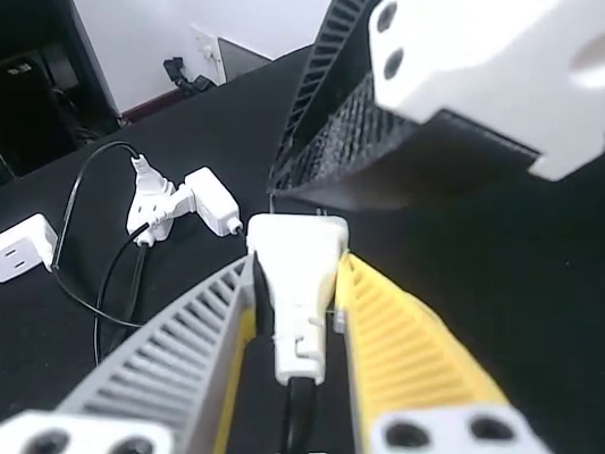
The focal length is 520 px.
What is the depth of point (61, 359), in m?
0.326
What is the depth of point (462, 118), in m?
0.077
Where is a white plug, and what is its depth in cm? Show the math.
Position in the image: (24, 246)
Edge pixels: (4, 232), (25, 271)
Apparent size = sqrt((25 - 4)^2 + (271 - 232)^2) = 44 px
Actual size ≈ 3.3 cm
Depth = focal length * actual size / apparent size = 520 * 3.3 / 44 = 39.0 cm
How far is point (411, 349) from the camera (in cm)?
9.5
